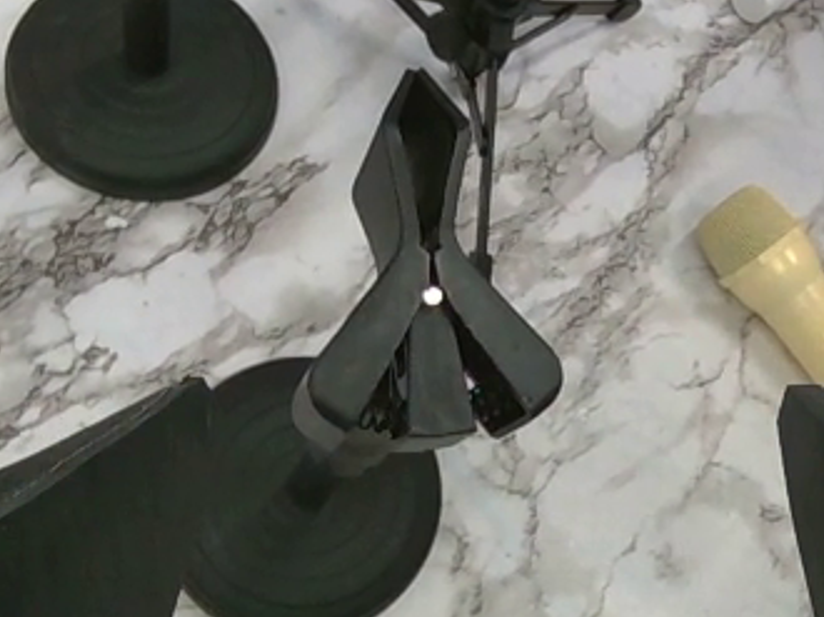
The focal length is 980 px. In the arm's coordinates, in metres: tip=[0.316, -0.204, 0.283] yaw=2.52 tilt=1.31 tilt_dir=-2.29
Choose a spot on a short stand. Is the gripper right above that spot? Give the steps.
Short stand: at (143, 78)
Where the gripper would land: (305, 596)
Error right in the picture ≈ -0.088 m
Error up in the picture ≈ 0.203 m
Picture right, in the arm's axes = (cos(yaw), sin(yaw)) = (cos(2.52), sin(2.52)) = (-0.813, 0.582)
Picture up, in the arm's axes = (-sin(yaw), cos(yaw)) = (-0.582, -0.813)
Move = error right × picture right + error up × picture up = -0.088 × (-0.813, 0.582) + 0.203 × (-0.582, -0.813) = (-0.047, -0.216) m
Goal = tip + move = (0.316, -0.204) + (-0.047, -0.216) = (0.269, -0.420) m
Distance to move = √((-0.047)² + (-0.216)²) = 0.221 m
Lined up (within 0.02 m)? 0.221 ≥ 0.02, so no
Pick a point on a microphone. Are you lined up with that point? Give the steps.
Microphone: at (757, 251)
Where the gripper would land: (305, 596)
Error right in the picture ≈ 0.189 m
Error up in the picture ≈ 0.157 m
Picture right, in the arm's axes = (cos(yaw), sin(yaw)) = (cos(2.52), sin(2.52)) = (-0.813, 0.582)
Picture up, in the arm's axes = (-sin(yaw), cos(yaw)) = (-0.582, -0.813)
Move = error right × picture right + error up × picture up = 0.189 × (-0.813, 0.582) + 0.157 × (-0.582, -0.813) = (-0.245, -0.018) m
Goal = tip + move = (0.316, -0.204) + (-0.245, -0.018) = (0.071, -0.222) m
Distance to move = √((-0.245)² + (-0.018)²) = 0.246 m
Lined up (within 0.02 m)? 0.246 ≥ 0.02, so no
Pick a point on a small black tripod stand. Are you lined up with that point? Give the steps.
Small black tripod stand: at (475, 28)
Where the gripper would land: (305, 596)
Error right in the picture ≈ 0.044 m
Error up in the picture ≈ 0.233 m
Picture right, in the arm's axes = (cos(yaw), sin(yaw)) = (cos(2.52), sin(2.52)) = (-0.813, 0.582)
Picture up, in the arm's axes = (-sin(yaw), cos(yaw)) = (-0.582, -0.813)
Move = error right × picture right + error up × picture up = 0.044 × (-0.813, 0.582) + 0.233 × (-0.582, -0.813) = (-0.171, -0.164) m
Goal = tip + move = (0.316, -0.204) + (-0.171, -0.164) = (0.145, -0.368) m
Distance to move = √((-0.171)² + (-0.164)²) = 0.237 m
Lined up (within 0.02 m)? 0.237 ≥ 0.02, so no
